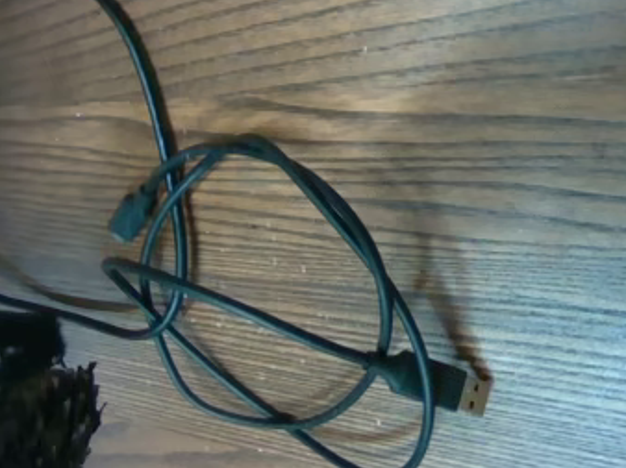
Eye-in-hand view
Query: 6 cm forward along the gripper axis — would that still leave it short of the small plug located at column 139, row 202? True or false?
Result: true
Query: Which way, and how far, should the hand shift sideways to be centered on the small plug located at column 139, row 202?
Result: Roughly 4.1 in to the left.
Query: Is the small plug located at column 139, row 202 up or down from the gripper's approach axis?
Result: It's down.
